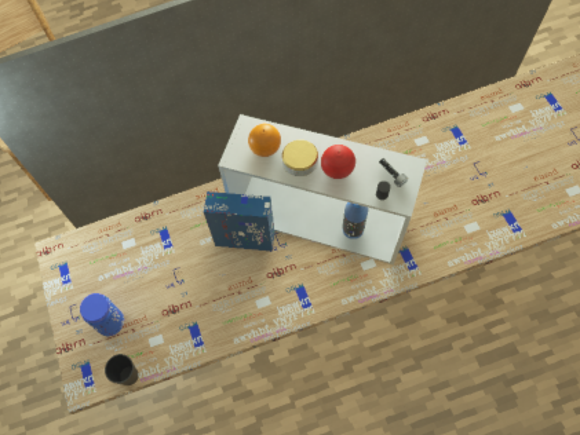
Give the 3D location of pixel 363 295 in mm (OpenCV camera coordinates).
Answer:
(191, 206, 1574)

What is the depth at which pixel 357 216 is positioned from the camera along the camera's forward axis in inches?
59.80

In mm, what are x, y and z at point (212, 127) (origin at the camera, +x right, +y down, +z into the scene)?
(-275, -321, 2084)

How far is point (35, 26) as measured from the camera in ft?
7.919

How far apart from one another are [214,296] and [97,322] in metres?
0.318

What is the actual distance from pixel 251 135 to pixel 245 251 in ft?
1.268

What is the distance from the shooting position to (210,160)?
2256 mm

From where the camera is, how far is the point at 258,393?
7.582ft

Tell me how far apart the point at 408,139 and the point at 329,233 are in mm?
388

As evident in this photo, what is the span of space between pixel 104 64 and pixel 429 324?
5.226 feet

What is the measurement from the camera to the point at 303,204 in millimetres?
1684

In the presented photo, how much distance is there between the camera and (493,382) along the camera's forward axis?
2.319m

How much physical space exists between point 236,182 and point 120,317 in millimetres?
472

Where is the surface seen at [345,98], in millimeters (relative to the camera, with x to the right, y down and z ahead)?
(203, -445, 2243)

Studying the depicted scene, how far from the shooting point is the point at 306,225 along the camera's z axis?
165.6 centimetres

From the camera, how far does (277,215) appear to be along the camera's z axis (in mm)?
1671

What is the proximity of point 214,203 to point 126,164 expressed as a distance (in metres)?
0.747

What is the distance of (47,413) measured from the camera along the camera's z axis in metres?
2.285
